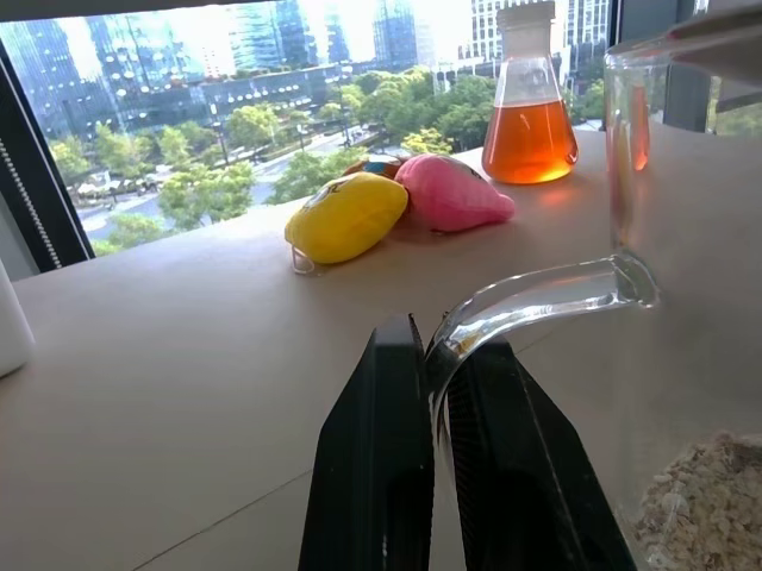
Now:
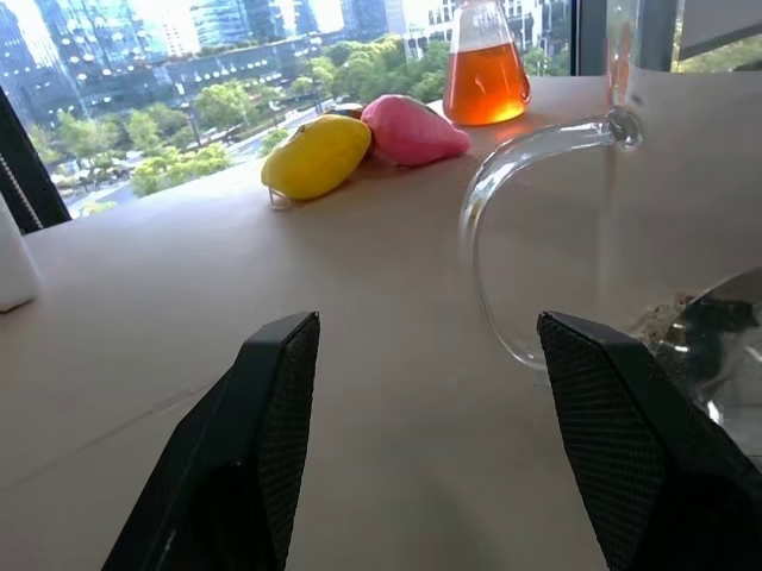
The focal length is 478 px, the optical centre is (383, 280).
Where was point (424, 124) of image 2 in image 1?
[468, 190]
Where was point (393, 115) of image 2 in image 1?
[434, 179]
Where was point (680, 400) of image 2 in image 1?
on the gripper
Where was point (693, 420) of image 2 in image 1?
on the gripper
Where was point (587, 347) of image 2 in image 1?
on the gripper
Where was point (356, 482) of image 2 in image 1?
out of view
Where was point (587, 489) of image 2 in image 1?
on the gripper
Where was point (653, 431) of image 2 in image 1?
on the gripper
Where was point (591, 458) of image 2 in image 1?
on the gripper
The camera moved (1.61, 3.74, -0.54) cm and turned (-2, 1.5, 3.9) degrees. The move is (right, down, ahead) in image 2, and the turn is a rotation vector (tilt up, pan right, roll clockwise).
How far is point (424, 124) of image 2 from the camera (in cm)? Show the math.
Same point in image 1: (468, 190)
Lens distortion: small
Corrected for the turn = (468, 190) rotated by (2, -1.5, -3.9) degrees = (449, 168)
Parallax in y = 168 − 124 = 44 px
Pixels from centre = 168 − 280 = -112 px
Depth = (focal length × move down − pixels from centre × move ahead) / parallax = (478 × 3.74 − (-112) × (-0.54)) / 44 = (1787.72 − 60.48) / 44 = 1727.24 / 44 = 39.3 cm
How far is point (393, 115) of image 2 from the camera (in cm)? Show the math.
Same point in image 1: (434, 179)
Lens distortion: small
Corrected for the turn = (434, 179) rotated by (2, -1.5, -3.9) degrees = (414, 159)
Parallax in y = 159 − 115 = 44 px
Pixels from centre = 159 − 280 = -121 px
Depth = (focal length × move down − pixels from centre × move ahead) / parallax = (478 × 3.74 − (-121) × (-0.54)) / 44 = (1787.72 − 65.34) / 44 = 1722.38 / 44 = 39.1 cm
